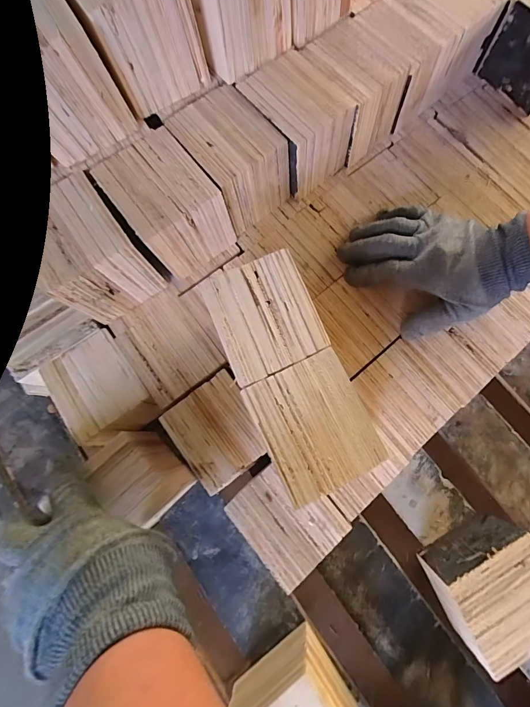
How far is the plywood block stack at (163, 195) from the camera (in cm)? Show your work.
Opposite edges: (132, 142), (224, 261)
Actual span ~ 15.0 cm
Span in the image = sqrt((224 - 132)**2 + (261 - 142)**2) = 150 px
Focal length ~ 360 px
Depth = focal length * actual span / span in the image = 360 * 15.0 / 150 = 36.0 cm
